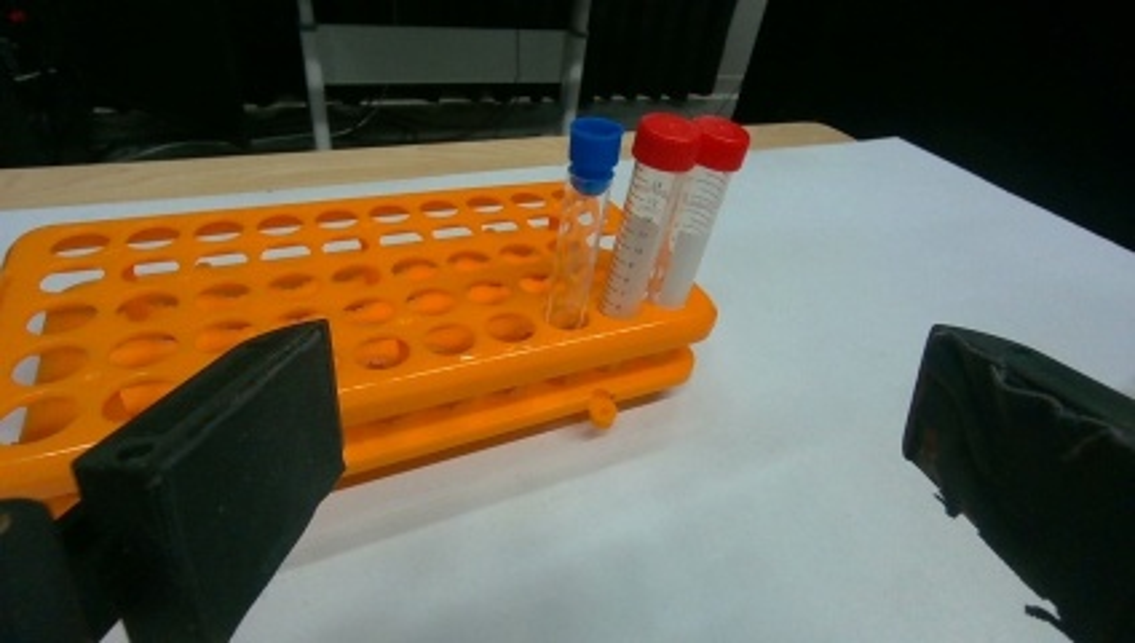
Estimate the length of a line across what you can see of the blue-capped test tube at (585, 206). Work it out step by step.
Physical size ≈ 7.5 cm
Edges: (569, 329), (598, 119)
Size in the image = sqrt((598 - 569)^2 + (329 - 119)^2) = 212 px
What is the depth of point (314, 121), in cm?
154.8
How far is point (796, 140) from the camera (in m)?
0.616
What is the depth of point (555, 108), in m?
2.294
